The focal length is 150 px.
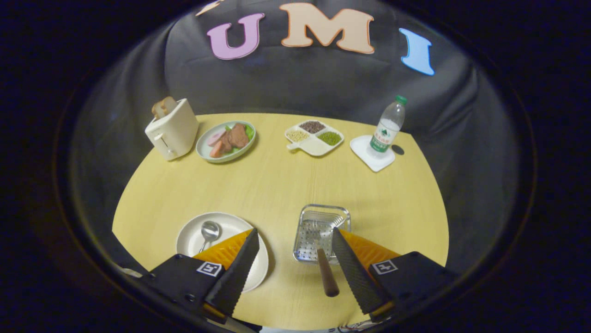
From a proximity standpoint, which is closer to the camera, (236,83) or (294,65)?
(294,65)

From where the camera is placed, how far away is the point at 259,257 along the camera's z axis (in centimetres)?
23.7

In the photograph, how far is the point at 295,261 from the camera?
248 mm

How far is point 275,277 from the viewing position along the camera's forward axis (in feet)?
0.73

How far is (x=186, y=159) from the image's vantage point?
0.42m

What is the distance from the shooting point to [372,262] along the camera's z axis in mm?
75

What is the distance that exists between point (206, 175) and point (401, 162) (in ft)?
1.99

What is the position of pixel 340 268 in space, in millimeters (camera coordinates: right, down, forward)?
(82, 216, 232)

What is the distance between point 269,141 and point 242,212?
0.27 meters

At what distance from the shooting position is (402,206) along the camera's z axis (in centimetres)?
32.5

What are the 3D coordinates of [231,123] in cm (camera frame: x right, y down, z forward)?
(-25.0, -20.8, 49.9)

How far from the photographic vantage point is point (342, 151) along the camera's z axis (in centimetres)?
43.9

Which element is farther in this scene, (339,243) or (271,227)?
(271,227)

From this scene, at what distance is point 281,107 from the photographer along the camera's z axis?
62.7cm

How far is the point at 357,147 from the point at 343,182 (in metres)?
0.15

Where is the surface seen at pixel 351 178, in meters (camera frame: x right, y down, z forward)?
(0.138, 0.019, 0.381)

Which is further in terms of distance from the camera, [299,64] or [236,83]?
[236,83]

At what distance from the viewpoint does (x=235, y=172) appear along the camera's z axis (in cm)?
38.7

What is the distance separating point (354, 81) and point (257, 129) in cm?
43.5

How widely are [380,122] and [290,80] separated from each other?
407mm

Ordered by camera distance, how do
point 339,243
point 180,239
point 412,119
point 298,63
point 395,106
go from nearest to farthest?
1. point 339,243
2. point 180,239
3. point 395,106
4. point 298,63
5. point 412,119

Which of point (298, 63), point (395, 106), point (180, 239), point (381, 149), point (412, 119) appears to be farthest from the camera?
point (412, 119)

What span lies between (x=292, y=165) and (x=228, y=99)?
0.54 m
